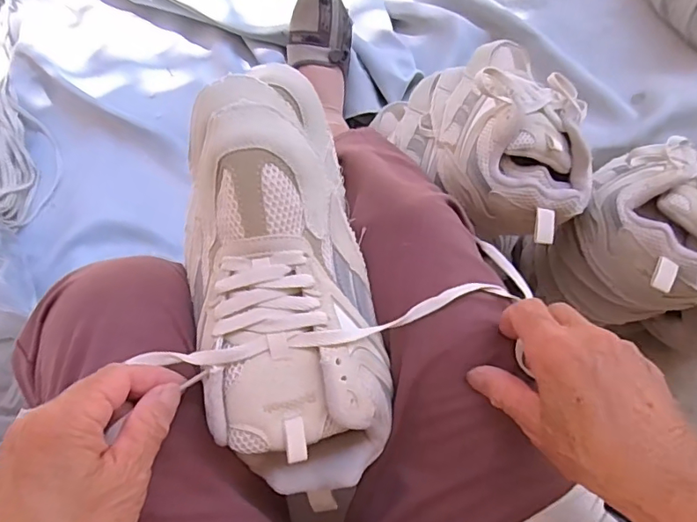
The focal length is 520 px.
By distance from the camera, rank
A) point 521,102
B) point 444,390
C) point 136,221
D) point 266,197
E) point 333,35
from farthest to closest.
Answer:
point 136,221
point 333,35
point 521,102
point 444,390
point 266,197

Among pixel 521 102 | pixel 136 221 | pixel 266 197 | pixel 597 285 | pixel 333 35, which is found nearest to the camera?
pixel 266 197

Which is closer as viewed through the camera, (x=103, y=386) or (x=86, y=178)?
(x=103, y=386)

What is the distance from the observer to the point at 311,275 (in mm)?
299

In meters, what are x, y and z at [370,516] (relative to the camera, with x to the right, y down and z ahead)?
(0.016, 0.177, 0.361)

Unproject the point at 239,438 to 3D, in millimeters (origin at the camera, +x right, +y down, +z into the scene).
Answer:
(-60, 98, 287)

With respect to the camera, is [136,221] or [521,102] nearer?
[521,102]

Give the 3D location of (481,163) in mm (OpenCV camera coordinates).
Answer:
(117, -85, 458)

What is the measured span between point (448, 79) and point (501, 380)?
0.40 m

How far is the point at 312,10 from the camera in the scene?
2.138ft

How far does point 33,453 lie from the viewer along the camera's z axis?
223 millimetres

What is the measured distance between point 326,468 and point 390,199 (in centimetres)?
18.3

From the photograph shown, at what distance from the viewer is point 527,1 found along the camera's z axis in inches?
33.73

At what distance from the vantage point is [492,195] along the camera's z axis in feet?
1.50

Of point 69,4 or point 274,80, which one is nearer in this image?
point 274,80

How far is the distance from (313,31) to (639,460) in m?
0.60

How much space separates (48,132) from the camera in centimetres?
79.3

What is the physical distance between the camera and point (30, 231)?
73.2cm

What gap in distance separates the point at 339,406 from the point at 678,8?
33.46 inches

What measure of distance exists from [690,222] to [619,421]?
290 millimetres

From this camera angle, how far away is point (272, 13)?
80.7 centimetres

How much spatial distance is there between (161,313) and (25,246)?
1.674ft

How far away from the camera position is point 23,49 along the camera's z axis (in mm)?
781
